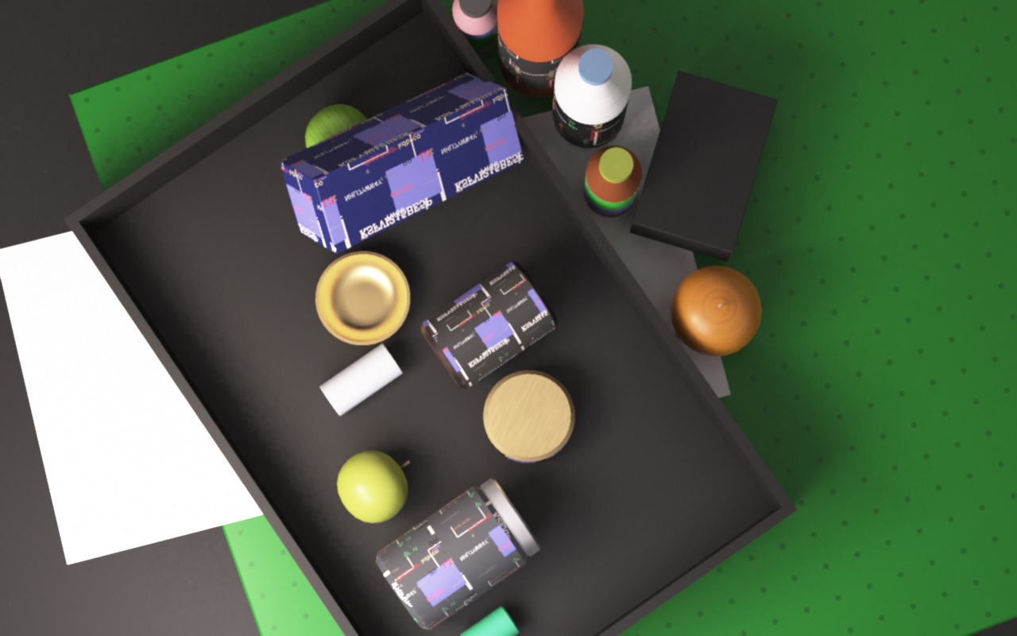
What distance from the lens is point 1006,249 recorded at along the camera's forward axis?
2.174 meters

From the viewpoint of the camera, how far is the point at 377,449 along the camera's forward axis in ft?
7.048

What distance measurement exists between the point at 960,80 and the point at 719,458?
0.432 metres

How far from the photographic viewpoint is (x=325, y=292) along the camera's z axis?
7.058 ft

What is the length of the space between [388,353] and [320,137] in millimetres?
210

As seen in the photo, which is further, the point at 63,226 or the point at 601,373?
the point at 63,226

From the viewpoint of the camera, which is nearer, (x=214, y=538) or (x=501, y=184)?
(x=501, y=184)

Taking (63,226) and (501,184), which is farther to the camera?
(63,226)

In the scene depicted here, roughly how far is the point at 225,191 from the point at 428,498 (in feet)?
1.150

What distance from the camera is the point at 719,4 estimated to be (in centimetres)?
220.2

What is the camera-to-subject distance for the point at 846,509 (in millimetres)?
2145

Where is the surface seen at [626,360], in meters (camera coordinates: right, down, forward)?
(0.111, 0.040, 2.157)

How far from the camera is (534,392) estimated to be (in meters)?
2.119

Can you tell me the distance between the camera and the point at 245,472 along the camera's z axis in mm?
2074

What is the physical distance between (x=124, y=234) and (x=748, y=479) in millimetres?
635

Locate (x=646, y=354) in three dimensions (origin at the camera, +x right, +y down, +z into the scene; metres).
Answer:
(0.130, 0.035, 2.158)

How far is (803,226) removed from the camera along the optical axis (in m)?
2.177
